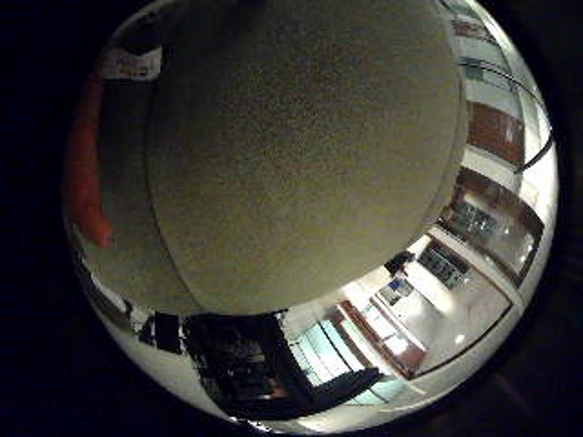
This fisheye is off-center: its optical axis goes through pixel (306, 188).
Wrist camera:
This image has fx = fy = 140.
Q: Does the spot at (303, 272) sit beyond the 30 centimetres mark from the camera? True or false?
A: False.
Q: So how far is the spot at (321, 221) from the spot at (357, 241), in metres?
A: Estimated: 0.086 metres.
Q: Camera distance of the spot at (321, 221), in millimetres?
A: 119 millimetres, roughly.
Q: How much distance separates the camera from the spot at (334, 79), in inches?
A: 2.9 inches, roughly.
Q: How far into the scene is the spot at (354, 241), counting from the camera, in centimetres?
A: Around 16.4 centimetres.
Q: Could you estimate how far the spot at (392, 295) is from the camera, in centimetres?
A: It's about 366.8 centimetres away.
